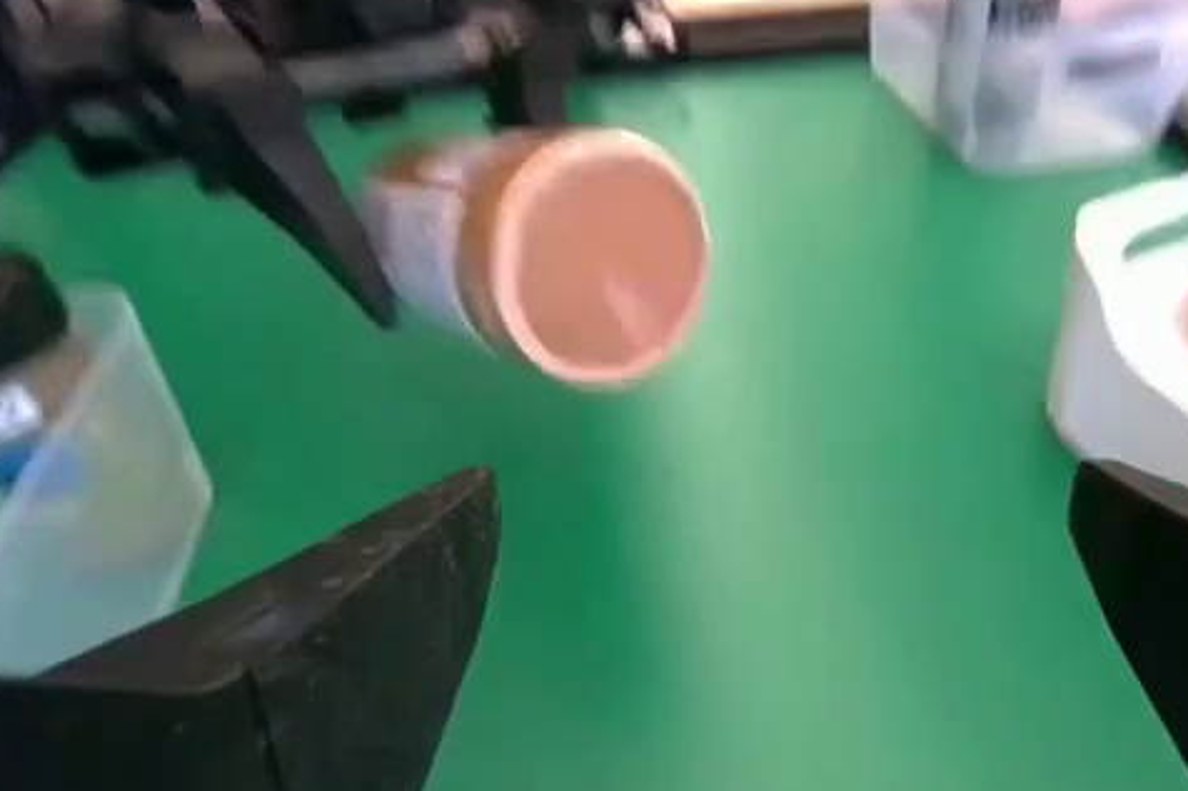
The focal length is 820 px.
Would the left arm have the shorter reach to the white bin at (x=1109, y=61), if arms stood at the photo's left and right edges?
no

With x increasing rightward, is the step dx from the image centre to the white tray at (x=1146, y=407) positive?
yes

